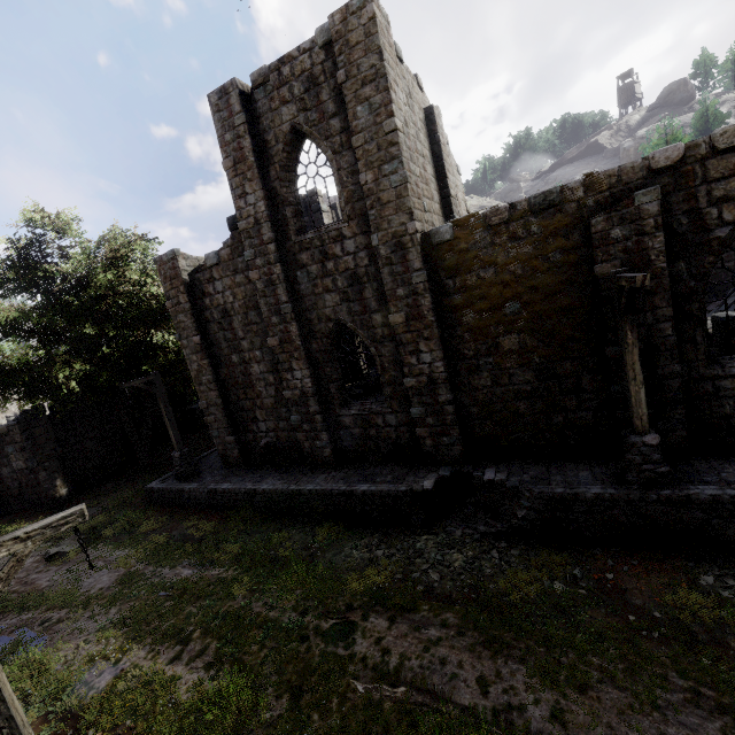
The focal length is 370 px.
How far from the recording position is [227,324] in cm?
1419

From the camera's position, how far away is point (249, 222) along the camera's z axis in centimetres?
1220

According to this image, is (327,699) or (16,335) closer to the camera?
(327,699)

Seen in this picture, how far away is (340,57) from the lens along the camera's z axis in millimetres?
9836

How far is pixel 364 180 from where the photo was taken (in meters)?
10.3

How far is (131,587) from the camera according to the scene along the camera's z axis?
10.5m

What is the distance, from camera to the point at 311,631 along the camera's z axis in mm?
7805

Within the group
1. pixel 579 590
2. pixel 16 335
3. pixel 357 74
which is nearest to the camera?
pixel 579 590

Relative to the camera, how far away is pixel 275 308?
12617 millimetres

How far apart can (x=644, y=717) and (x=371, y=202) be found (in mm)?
11585

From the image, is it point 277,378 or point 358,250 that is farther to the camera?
point 277,378

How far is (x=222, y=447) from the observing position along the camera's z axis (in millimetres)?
15820

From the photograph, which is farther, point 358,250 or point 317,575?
point 358,250

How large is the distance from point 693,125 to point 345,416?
60.5 m

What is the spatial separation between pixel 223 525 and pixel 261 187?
11.4 metres

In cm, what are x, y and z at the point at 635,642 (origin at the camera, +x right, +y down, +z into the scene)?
(456, 468, 625)

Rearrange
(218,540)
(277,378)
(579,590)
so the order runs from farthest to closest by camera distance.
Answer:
(277,378) > (218,540) > (579,590)

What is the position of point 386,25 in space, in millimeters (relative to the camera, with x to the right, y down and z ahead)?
(511, -9217, 9914)

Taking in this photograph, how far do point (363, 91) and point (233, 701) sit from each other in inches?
543

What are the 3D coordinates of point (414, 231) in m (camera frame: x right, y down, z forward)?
(1.28, -3.74, 10.11)

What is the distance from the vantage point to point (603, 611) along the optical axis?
6.92 meters

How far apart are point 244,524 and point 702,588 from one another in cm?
1214

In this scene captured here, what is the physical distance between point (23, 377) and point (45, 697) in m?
13.1
